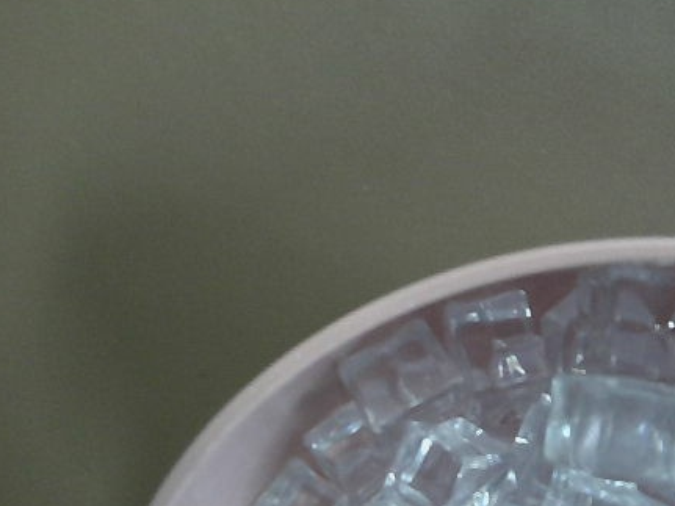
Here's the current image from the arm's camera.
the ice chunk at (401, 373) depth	17.2 cm
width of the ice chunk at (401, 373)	2.4 cm
